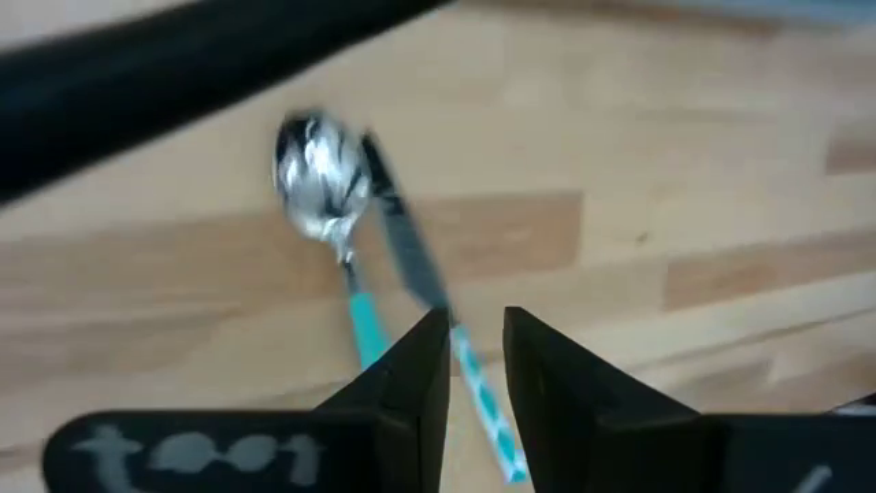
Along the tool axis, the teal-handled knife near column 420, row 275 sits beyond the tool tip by 6 in.
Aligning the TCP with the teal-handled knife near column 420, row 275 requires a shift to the left.
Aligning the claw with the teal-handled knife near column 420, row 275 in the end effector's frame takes 1 in left and 2 in down.
